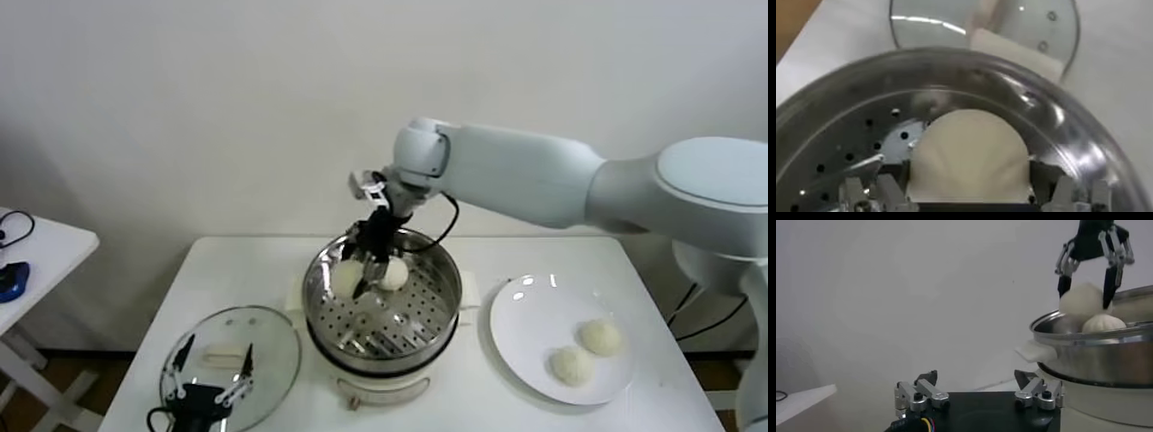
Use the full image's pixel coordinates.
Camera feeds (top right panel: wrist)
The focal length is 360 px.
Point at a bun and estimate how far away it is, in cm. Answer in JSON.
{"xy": [970, 153], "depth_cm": 22.9}
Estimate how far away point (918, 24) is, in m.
0.52
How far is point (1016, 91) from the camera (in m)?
0.29
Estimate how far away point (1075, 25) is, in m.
0.54
